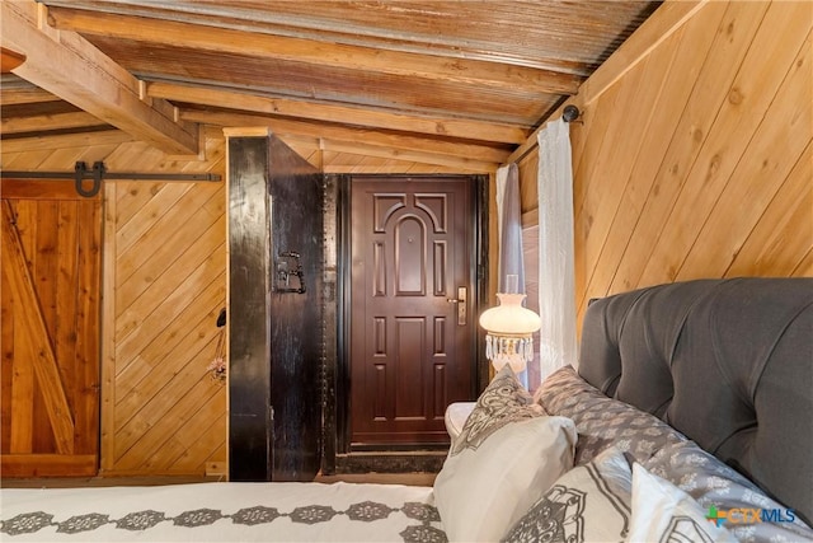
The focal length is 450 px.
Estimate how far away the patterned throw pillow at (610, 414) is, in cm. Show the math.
Edge pixels: (534, 393), (688, 440)
Actual span ≈ 32.3 cm
Span in pixels = √((688 − 534)² + (440 − 393)²) = 161 px
Depth = focal length × actual span / span in pixels = 450 × 32.3 / 161 = 90.3 cm
